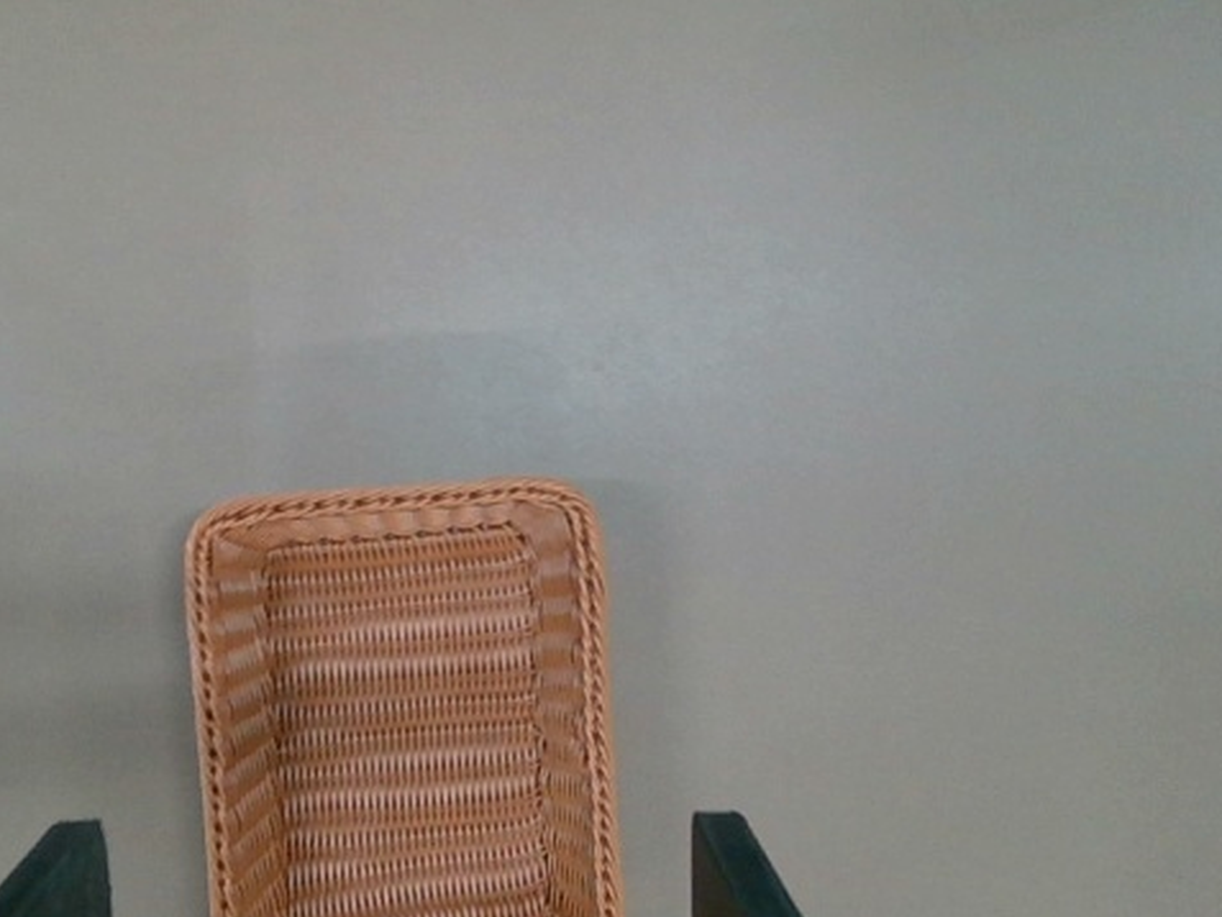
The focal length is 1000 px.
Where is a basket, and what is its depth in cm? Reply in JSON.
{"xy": [400, 685], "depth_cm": 64.6}
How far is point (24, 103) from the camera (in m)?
0.629
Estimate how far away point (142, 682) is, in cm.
64.3
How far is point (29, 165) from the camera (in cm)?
63.1
